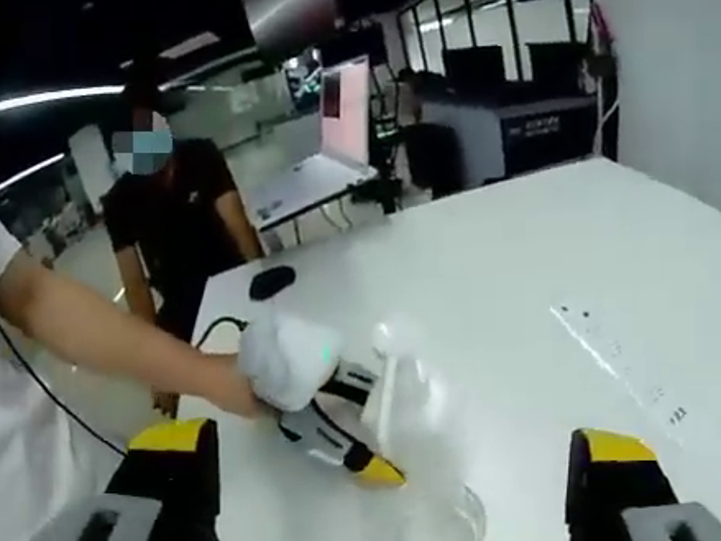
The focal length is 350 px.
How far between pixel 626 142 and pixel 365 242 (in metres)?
3.021

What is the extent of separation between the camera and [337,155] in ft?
2.703

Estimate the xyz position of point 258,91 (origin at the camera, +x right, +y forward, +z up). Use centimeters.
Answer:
(-144.9, 424.7, 247.6)

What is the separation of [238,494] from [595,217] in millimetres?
791

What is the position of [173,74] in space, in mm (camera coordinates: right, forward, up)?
(-2688, 3827, 2727)

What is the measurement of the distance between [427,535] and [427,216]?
2.135 feet

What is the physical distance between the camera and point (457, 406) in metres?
0.360

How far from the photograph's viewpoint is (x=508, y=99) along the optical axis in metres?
2.110

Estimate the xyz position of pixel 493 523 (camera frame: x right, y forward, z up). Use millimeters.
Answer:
(116, 237, -231)

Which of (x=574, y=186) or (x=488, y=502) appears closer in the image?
(x=488, y=502)

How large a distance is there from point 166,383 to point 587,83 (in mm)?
3345

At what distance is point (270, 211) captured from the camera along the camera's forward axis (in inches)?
27.01

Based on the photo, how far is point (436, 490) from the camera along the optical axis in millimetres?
283

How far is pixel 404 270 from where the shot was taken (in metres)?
0.613

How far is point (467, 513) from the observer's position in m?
0.254

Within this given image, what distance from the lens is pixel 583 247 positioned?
1.780 ft

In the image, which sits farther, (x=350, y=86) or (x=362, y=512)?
(x=350, y=86)

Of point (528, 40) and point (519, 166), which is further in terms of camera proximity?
point (528, 40)

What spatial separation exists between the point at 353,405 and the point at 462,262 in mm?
322

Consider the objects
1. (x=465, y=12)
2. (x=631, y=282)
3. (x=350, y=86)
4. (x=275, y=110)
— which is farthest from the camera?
(x=275, y=110)

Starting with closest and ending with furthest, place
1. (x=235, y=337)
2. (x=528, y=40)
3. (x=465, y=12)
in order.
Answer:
(x=235, y=337)
(x=528, y=40)
(x=465, y=12)

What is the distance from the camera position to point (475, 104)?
218.3 cm

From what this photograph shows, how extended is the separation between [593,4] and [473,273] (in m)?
3.043
